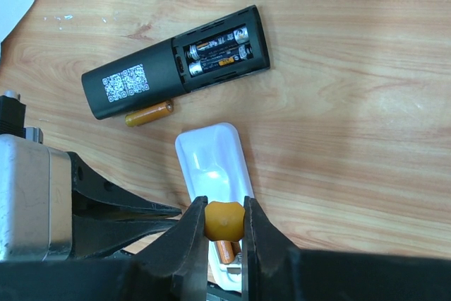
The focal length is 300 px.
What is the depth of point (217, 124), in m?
0.212
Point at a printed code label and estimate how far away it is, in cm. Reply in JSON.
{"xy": [125, 84], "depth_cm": 22.8}
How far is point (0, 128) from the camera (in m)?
0.095
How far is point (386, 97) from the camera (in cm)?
17.9
